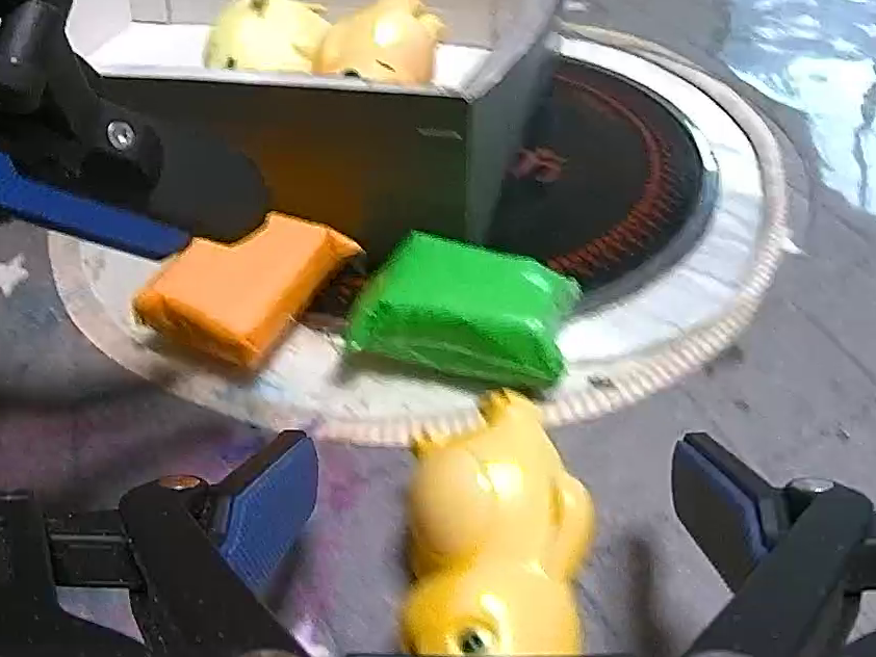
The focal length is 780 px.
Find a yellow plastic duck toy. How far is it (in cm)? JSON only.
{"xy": [496, 517], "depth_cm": 13.0}
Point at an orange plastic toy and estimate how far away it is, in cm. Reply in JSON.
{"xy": [225, 300], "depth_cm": 21.7}
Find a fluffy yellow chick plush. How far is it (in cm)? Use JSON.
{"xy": [265, 33], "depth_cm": 30.5}
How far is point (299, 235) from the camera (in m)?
0.245
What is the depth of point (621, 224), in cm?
28.9
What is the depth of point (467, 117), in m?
0.224
